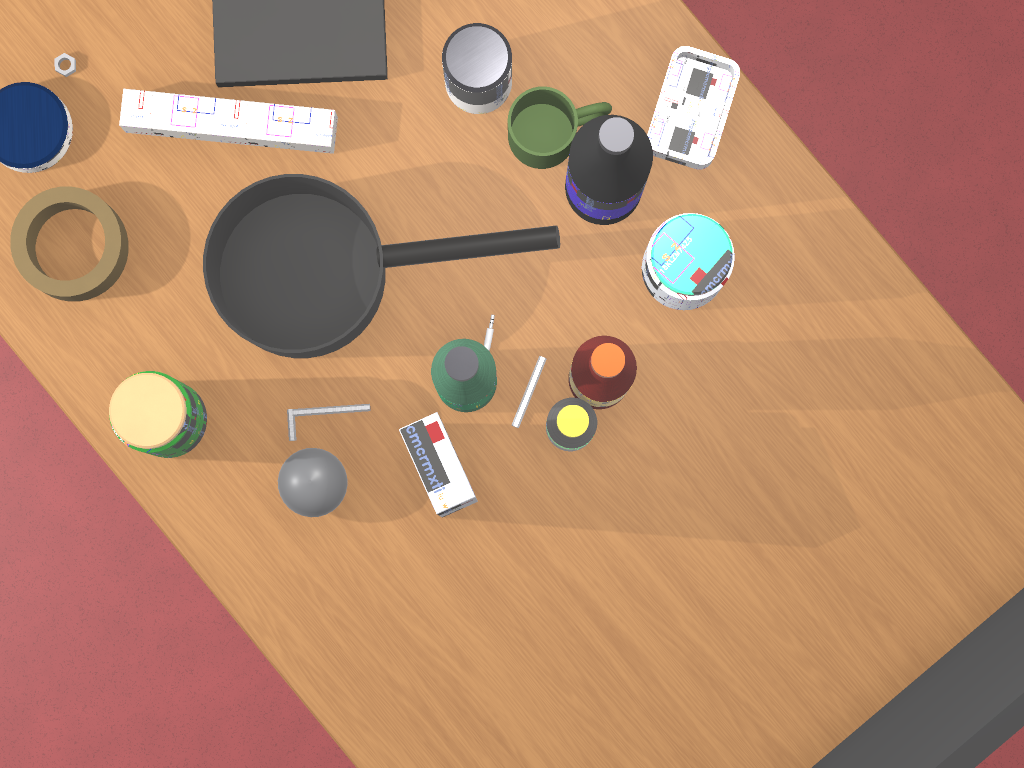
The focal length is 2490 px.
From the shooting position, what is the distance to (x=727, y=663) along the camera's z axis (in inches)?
94.93

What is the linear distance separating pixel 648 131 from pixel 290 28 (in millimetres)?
364

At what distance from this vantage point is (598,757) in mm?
2405

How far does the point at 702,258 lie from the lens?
7.605 ft

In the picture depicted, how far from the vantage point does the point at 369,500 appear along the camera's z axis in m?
2.42

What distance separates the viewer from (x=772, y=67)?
128.25 inches

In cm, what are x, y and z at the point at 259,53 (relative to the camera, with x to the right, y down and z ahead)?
(-24.6, -32.2, 242.9)

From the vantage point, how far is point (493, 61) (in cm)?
232.9

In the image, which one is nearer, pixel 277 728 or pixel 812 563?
pixel 812 563

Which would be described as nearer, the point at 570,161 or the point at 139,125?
the point at 570,161

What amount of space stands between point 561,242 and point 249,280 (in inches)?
12.10

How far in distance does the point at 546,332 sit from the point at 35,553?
1.05 metres

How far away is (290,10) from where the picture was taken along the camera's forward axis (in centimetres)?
243.2

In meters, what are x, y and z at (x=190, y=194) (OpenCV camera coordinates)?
(-0.315, -0.186, 2.443)

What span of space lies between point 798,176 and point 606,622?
47.5 cm

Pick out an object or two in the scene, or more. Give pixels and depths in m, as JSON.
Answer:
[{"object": "bottle", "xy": [602, 371], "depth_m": 2.199}, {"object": "box", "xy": [228, 121], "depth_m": 2.405}]

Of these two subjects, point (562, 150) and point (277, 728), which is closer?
point (562, 150)

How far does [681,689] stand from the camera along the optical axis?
7.905ft
